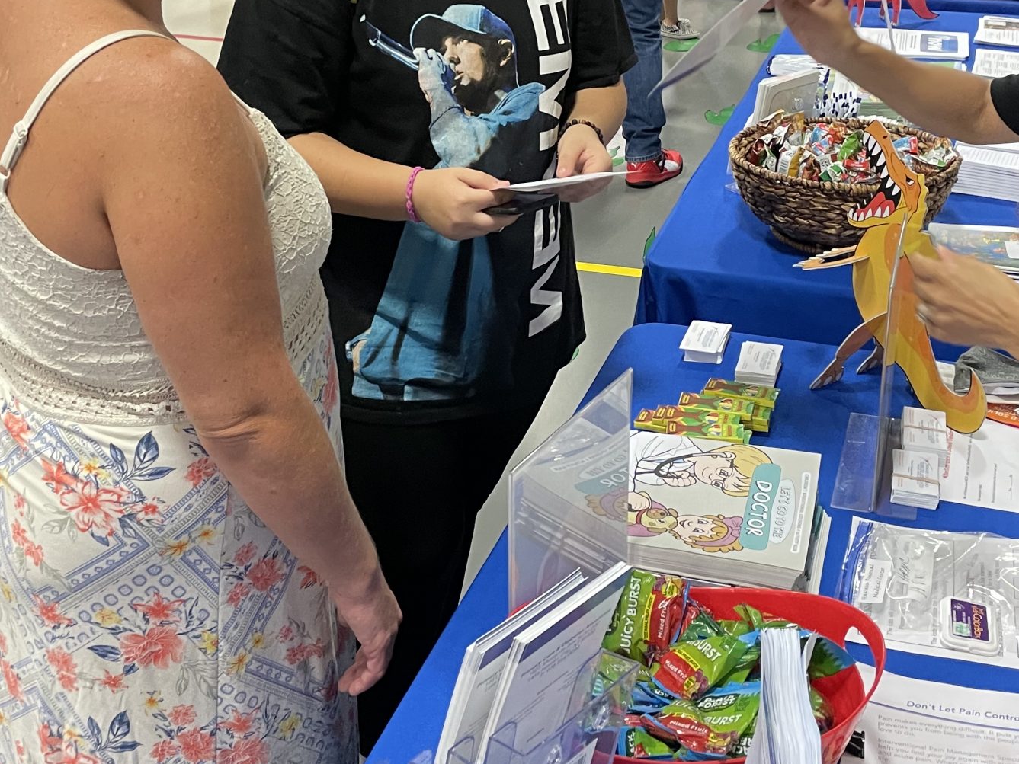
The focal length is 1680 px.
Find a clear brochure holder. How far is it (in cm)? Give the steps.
Pixel: (571, 497)
Endpoints: (517, 608), (629, 370)
Size in the image = √((629 − 517)² + (608 − 370)²) = 263 px
Actual size ≈ 22.6 cm
Depth = focal length × actual size ÷ size in the image = 1680 × 22.6 ÷ 263 = 144.4 cm
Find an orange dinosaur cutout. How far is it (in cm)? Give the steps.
Pixel: (896, 288)
Endpoints: (865, 124), (947, 424)
Size in the image = √((947 − 865)² + (424 − 124)²) = 311 px
Actual size ≈ 30.8 cm
Depth = focal length × actual size ÷ size in the image = 1680 × 30.8 ÷ 311 = 166.4 cm
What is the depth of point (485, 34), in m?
1.885
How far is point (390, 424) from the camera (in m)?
1.918
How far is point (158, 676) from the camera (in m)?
1.456
